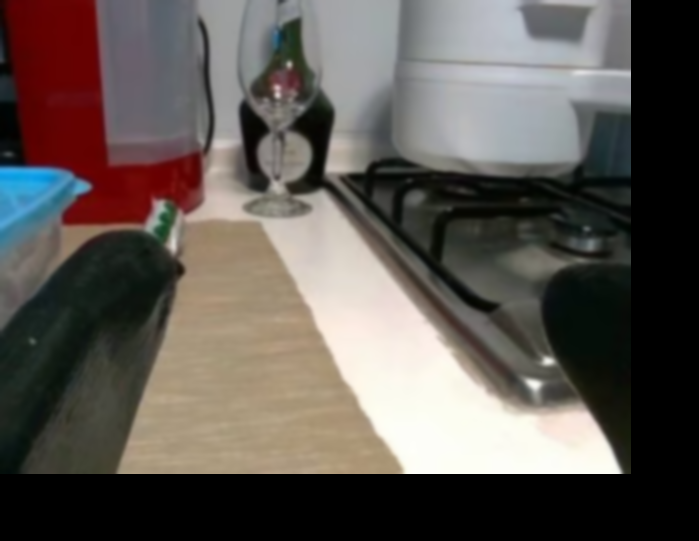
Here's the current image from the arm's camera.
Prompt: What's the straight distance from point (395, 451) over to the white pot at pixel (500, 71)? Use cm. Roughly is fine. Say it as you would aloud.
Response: Thirty-six centimetres

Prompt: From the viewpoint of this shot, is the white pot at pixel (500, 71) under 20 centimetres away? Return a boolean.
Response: False

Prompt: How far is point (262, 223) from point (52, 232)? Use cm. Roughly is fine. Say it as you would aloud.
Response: Twenty-five centimetres

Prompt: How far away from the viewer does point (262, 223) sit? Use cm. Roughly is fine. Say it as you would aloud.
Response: Fifty-three centimetres

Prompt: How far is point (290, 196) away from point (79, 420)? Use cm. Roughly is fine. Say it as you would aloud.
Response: Fifty-three centimetres

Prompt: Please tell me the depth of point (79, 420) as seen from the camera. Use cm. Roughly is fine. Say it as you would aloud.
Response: Seven centimetres

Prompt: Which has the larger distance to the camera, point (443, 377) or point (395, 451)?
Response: Point (443, 377)

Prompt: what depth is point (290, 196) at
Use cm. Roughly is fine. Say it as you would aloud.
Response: Fifty-nine centimetres

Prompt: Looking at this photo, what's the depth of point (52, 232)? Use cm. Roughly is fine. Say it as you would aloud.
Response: Thirty centimetres

